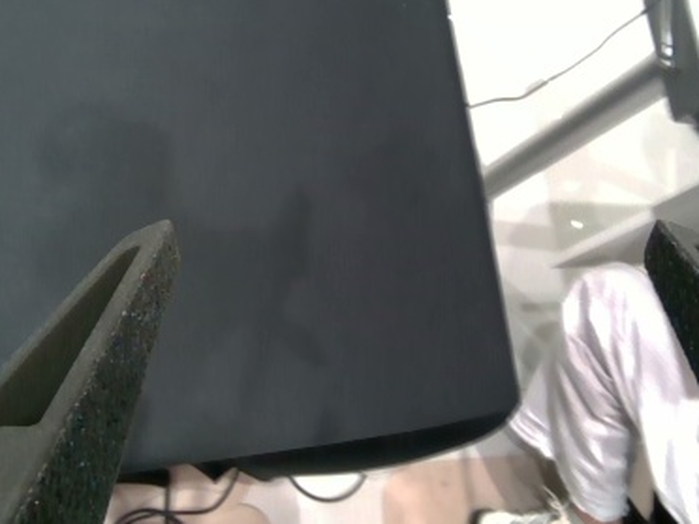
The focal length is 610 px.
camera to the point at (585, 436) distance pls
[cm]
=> about 85.2 centimetres
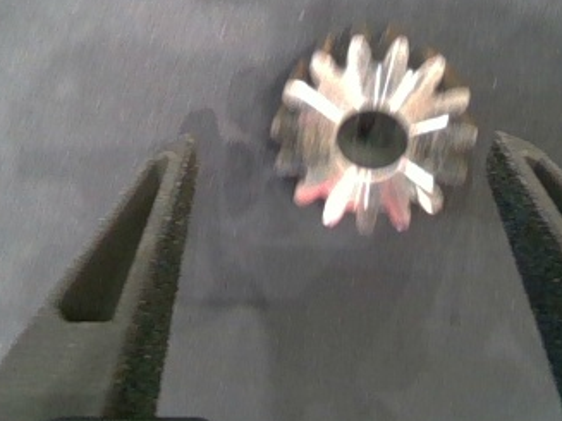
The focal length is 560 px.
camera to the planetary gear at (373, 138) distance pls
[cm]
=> about 11.8 centimetres
